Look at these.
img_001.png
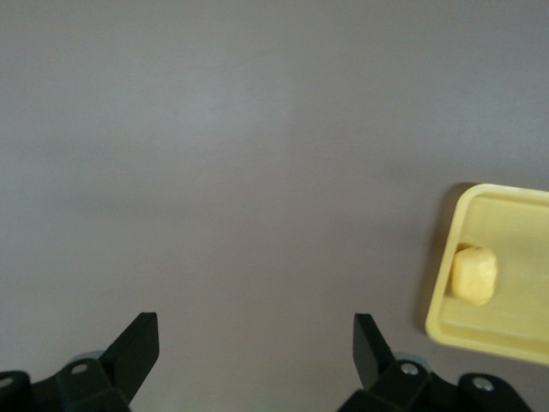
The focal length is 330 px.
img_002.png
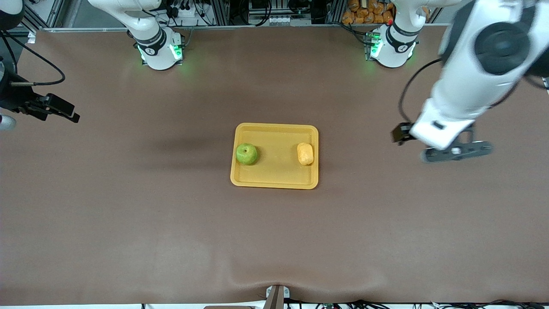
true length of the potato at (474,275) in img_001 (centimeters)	8.3
